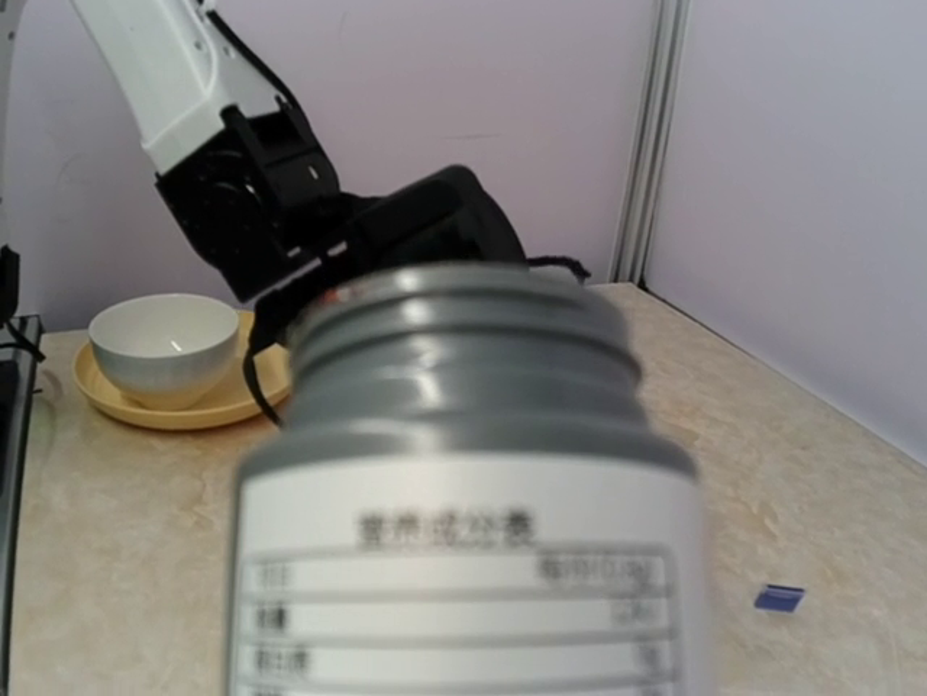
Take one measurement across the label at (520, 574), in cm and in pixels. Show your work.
True size ~ 4.3 cm
Edge pixels: (236, 574), (706, 574)
Size in pixels = 706 - 236 = 470 px
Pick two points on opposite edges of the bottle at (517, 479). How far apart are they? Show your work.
True size ~ 4.4 cm
Edge pixels: (238, 479), (695, 479)
Size in pixels = 695 - 238 = 457 px
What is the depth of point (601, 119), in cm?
90.8
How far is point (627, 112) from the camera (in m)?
0.920
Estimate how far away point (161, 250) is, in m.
0.740
